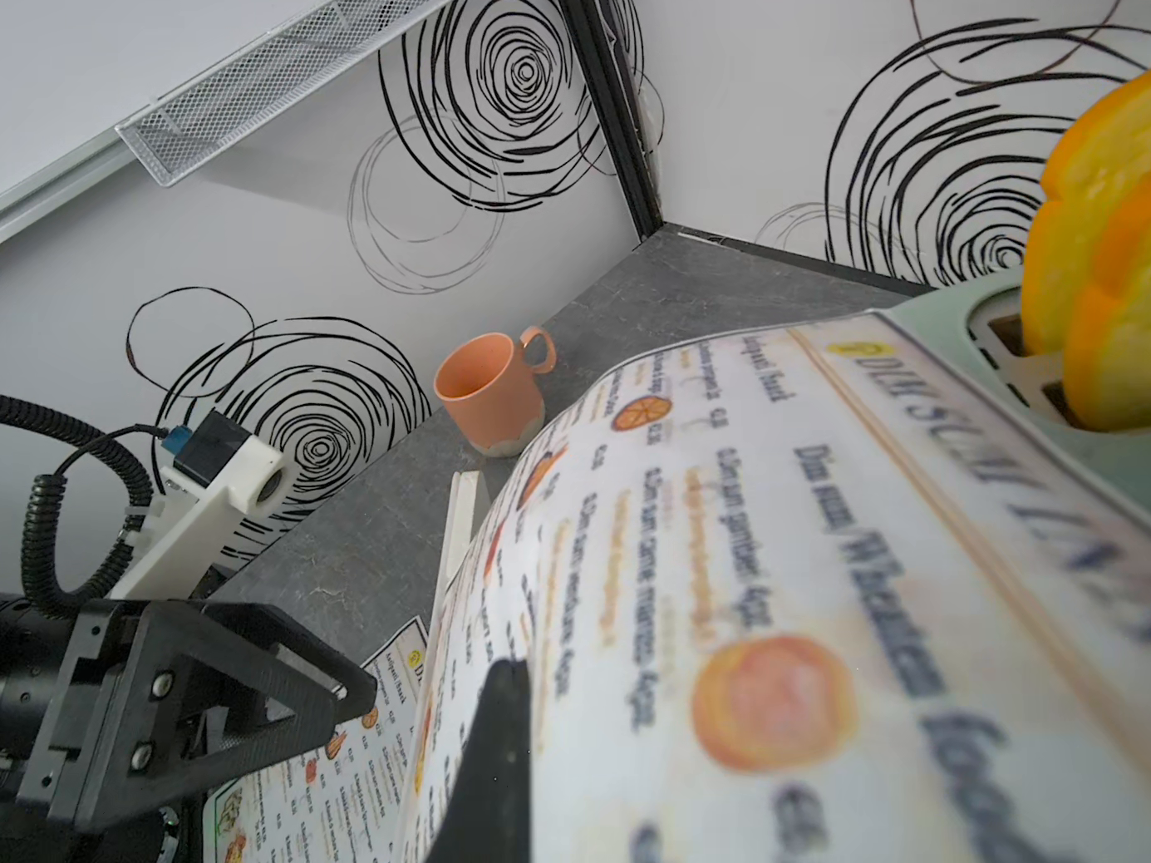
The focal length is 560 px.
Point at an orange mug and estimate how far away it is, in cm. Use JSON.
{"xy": [507, 421], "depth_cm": 53.8}
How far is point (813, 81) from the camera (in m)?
0.516
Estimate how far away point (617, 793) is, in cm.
6.2
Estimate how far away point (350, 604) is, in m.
0.523
